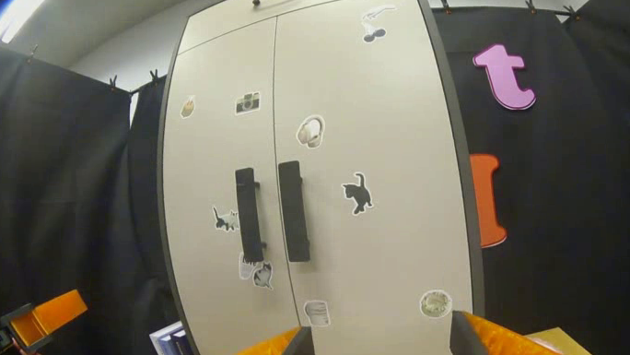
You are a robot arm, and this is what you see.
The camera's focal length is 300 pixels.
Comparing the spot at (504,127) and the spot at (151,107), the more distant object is the spot at (151,107).
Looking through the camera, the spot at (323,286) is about 38.3 centimeters away.
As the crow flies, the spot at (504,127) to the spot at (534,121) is 12.2 centimeters.
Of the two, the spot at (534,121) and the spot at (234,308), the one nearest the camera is the spot at (234,308).
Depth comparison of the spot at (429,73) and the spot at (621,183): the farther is the spot at (621,183).
